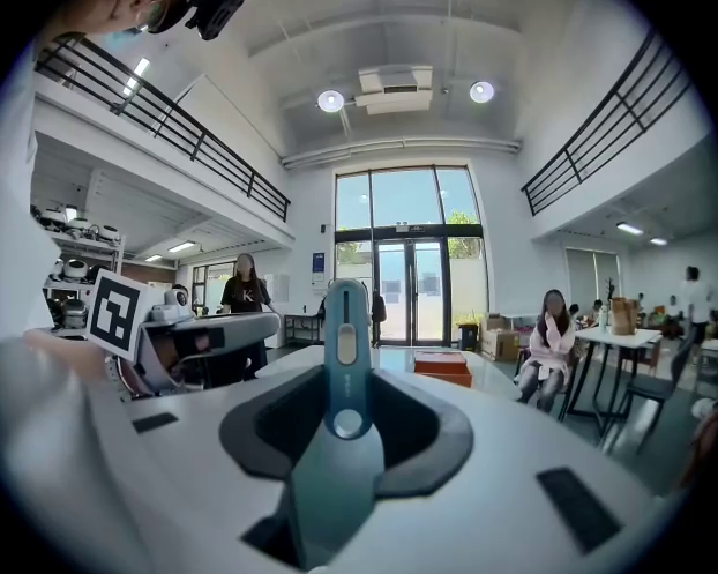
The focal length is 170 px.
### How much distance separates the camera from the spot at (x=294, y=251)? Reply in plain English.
The spot at (x=294, y=251) appears at a camera distance of 13.0 feet.

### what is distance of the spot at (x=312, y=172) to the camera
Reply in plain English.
The distance from the camera to the spot at (x=312, y=172) is 13.0 feet.

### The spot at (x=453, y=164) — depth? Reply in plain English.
The spot at (x=453, y=164) lies at roughly 11.6 feet from the camera.

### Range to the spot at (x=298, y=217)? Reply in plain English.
The depth of the spot at (x=298, y=217) is 13.1 feet.

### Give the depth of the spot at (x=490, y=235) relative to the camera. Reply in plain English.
The spot at (x=490, y=235) has a depth from the camera of 10.3 feet.

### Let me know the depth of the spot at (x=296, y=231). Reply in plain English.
From the look of it, the spot at (x=296, y=231) is 13.0 feet from the camera.

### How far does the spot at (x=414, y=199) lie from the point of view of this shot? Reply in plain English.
The spot at (x=414, y=199) lies at roughly 12.5 feet from the camera.

